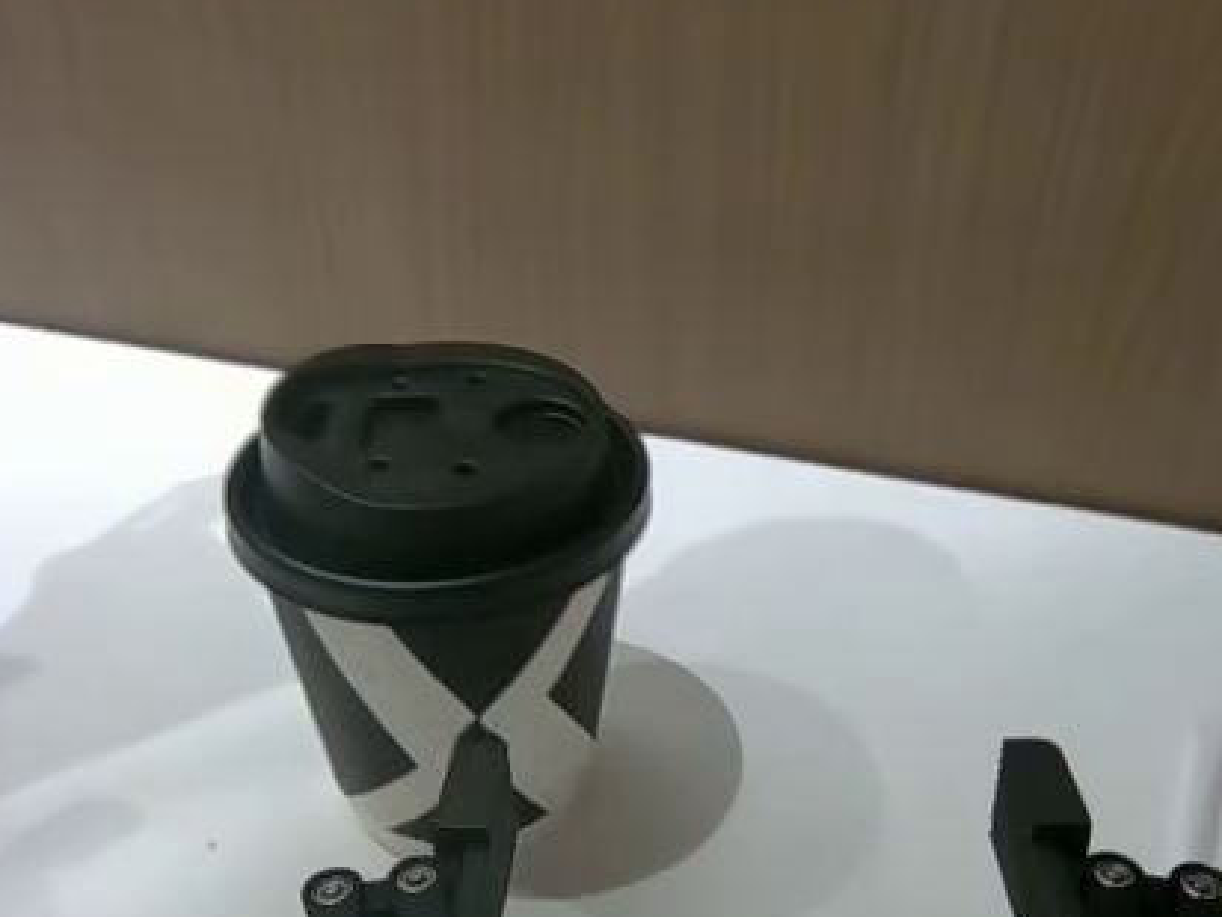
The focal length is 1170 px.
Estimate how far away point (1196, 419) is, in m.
0.374
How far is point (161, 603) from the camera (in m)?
0.343
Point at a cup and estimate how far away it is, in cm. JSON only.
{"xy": [434, 503], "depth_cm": 21.0}
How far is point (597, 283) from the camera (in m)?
0.401
